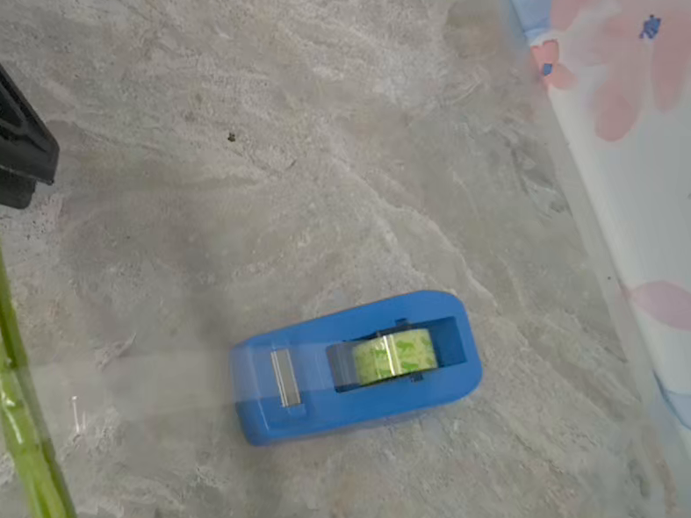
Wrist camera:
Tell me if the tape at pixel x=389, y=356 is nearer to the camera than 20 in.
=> Yes.
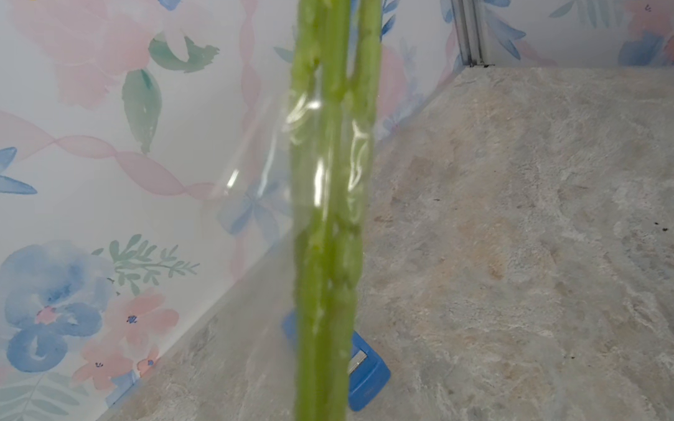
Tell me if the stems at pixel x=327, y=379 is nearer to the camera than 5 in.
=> Yes.
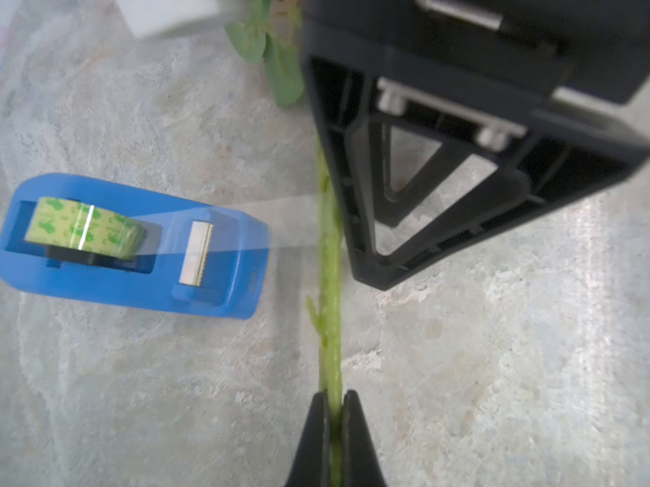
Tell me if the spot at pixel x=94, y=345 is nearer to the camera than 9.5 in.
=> Yes.
